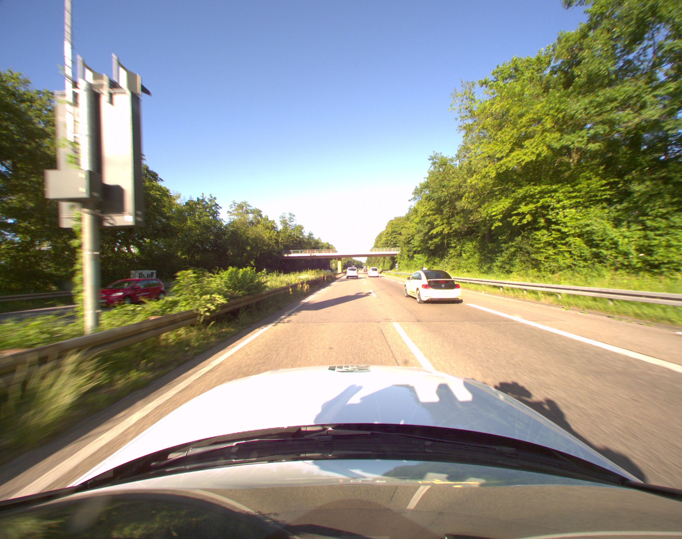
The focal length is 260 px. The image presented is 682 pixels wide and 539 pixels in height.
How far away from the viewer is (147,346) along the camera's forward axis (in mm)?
4433

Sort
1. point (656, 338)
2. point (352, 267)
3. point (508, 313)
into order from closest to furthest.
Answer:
1. point (656, 338)
2. point (508, 313)
3. point (352, 267)

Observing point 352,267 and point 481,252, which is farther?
point 352,267

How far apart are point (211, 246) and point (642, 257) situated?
37.8 metres

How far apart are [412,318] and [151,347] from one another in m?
6.28

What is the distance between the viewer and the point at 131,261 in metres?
23.9

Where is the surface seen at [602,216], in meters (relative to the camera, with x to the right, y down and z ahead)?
(12.82, -2.52, 12.72)

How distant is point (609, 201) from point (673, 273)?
5.82m

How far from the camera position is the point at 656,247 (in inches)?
382

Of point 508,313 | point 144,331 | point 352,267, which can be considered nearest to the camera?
point 144,331

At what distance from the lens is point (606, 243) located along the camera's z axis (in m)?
11.8

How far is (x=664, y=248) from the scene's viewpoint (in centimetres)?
960

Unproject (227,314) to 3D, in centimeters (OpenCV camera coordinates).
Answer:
(-311, 120, 674)

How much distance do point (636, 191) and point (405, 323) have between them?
42.9 feet

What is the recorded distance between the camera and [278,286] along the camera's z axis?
38.5ft

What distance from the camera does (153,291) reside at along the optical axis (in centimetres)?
1529

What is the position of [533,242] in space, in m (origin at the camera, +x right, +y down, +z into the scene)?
(11.89, -1.57, 16.19)

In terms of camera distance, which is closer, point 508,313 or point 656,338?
point 656,338

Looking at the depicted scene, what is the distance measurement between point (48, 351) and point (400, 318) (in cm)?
699

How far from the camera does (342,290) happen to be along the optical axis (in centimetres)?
1755

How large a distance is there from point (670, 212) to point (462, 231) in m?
17.7

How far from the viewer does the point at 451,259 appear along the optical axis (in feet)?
101

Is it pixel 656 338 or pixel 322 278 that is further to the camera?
pixel 322 278
